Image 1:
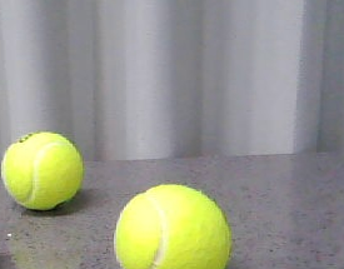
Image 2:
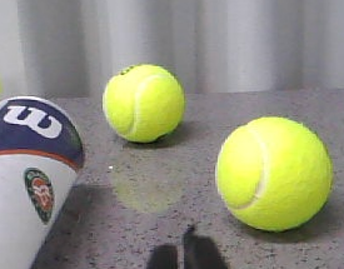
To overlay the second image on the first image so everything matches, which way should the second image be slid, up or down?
down
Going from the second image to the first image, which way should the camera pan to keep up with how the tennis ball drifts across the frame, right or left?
left
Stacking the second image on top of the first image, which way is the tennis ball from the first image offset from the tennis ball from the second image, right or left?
left
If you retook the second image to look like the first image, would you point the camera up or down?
up
